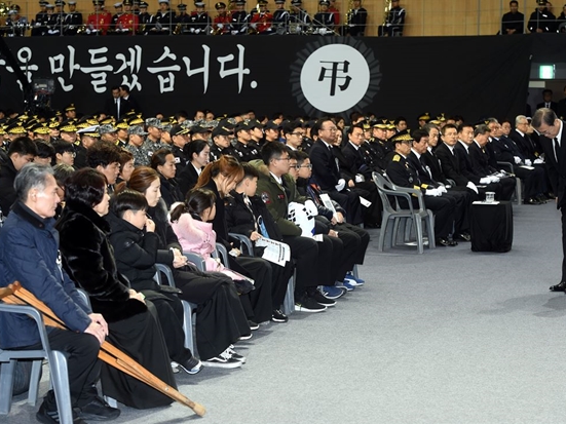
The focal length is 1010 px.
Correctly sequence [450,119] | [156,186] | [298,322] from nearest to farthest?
[156,186] → [298,322] → [450,119]

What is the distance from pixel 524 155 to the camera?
15803mm

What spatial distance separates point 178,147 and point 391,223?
2.45 meters

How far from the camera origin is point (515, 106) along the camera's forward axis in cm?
1757

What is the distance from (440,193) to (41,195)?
22.2ft

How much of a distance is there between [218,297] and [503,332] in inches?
80.3

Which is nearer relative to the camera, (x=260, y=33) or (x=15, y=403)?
(x=15, y=403)

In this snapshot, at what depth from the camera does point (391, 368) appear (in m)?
5.83

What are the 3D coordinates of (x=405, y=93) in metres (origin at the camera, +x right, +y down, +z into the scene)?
(2.21, -2.14, 18.27)

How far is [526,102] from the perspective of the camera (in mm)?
17722

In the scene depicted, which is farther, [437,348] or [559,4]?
[559,4]

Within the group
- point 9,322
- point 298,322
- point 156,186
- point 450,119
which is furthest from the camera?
point 450,119

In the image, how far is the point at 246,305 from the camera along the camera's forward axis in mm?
6650

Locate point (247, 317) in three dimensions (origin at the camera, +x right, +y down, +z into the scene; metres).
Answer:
(-0.24, 0.70, 6.65)

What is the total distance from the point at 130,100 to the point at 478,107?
6.39m

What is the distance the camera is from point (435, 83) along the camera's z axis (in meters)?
18.1

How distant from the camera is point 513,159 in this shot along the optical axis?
14.9m

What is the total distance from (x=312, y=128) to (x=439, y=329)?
6014 millimetres

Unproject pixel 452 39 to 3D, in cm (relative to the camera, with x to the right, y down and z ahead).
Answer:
(302, -307, 1793)

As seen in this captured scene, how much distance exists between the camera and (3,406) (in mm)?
4986

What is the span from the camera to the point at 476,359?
19.7 ft

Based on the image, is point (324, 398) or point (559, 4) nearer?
point (324, 398)

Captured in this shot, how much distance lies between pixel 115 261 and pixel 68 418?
1097 millimetres
